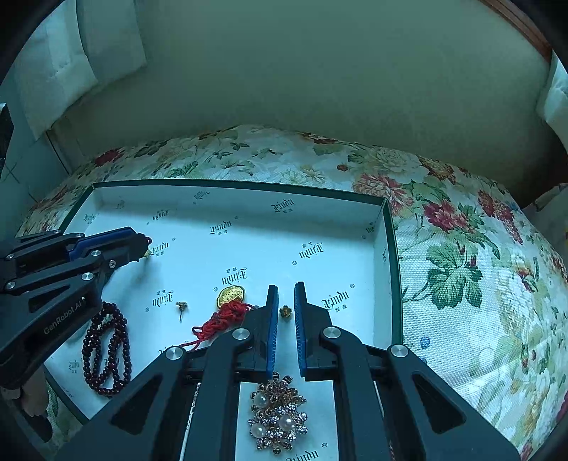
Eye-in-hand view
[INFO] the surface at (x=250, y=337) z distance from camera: 8 cm
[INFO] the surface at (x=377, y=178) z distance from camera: 24 cm
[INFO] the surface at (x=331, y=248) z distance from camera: 16 cm
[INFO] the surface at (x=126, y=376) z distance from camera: 10 cm
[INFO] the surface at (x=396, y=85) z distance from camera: 26 cm
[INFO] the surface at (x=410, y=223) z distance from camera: 20 cm
